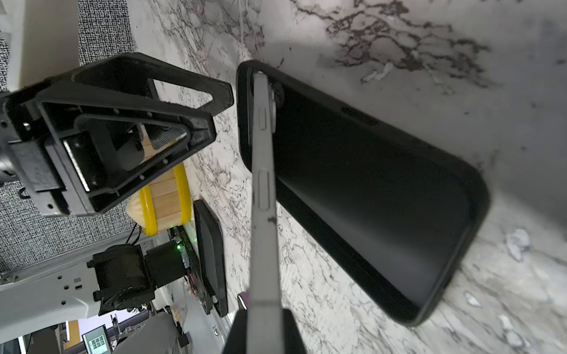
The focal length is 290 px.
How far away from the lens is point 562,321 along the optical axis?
9.1 centimetres

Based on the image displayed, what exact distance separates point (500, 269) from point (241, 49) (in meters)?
0.177

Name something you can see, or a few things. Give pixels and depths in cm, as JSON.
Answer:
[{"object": "black phone case", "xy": [367, 187], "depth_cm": 12.7}]

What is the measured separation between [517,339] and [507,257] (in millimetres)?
27

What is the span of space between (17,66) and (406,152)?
0.190 meters

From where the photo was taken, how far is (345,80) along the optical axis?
0.131m

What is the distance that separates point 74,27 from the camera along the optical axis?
0.166 meters

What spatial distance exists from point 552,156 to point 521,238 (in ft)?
0.082

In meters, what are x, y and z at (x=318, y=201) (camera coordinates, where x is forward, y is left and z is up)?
(0.157, -0.018, -0.011)

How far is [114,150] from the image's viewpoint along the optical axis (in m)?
0.160

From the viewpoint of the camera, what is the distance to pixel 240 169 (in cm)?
25.1

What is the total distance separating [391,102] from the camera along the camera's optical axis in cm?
11.5

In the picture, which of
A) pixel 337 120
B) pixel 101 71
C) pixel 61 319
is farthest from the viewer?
pixel 61 319

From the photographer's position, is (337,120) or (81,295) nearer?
(337,120)

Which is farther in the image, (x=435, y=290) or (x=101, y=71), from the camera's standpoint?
(x=101, y=71)

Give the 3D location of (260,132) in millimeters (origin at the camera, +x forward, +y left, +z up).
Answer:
(118, 10, 17)

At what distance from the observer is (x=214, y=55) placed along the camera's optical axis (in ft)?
0.774

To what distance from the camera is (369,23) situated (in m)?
0.113
